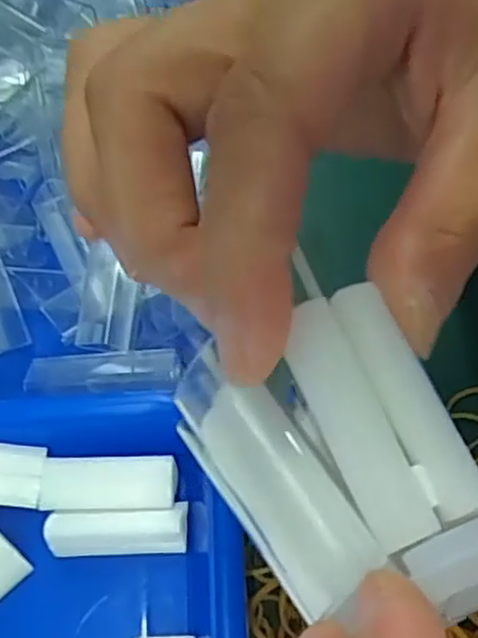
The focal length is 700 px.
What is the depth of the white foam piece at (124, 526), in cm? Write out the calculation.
Edges: (43, 537), (187, 528)
Real span ≈ 5.0 cm
Span in the image = √((187 - 43)² + (537 - 528)²) = 144 px
Depth = focal length × real span / span in the image = 700 × 5.0 / 144 = 24.3 cm
